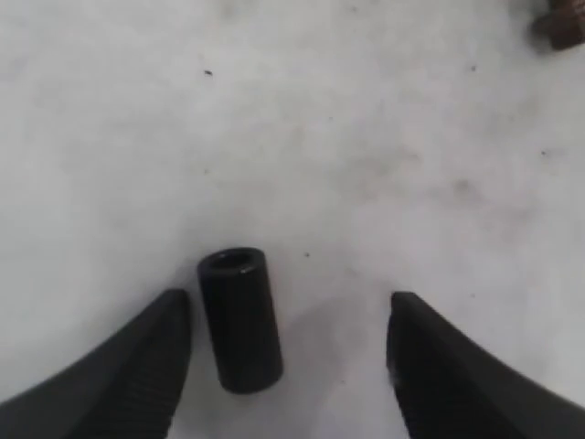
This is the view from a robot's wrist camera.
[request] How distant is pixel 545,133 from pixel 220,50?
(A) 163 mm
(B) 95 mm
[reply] (B)
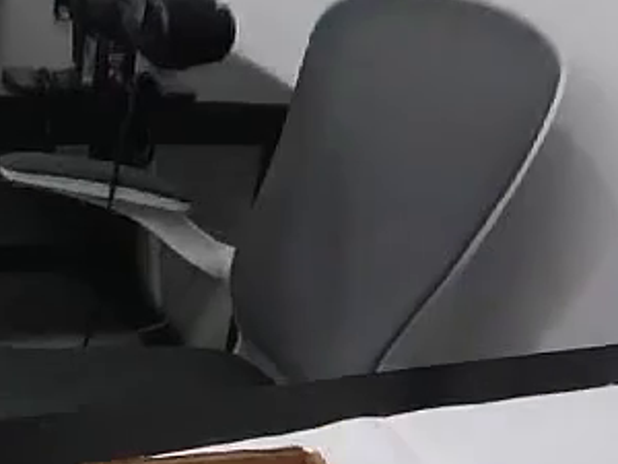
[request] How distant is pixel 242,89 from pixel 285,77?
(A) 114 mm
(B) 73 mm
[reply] (A)
